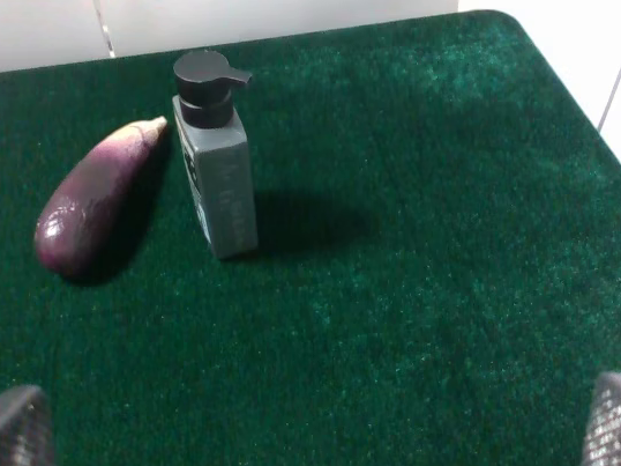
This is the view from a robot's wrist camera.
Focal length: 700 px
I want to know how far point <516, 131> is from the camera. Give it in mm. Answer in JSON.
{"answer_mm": 581}

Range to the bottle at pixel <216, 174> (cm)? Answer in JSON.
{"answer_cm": 43.0}

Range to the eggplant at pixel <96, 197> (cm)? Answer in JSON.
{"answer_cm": 47.9}

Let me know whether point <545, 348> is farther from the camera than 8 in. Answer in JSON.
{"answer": true}

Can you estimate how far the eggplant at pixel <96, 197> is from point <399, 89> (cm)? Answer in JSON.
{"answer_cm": 28.3}

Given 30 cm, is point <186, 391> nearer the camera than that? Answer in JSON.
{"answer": false}

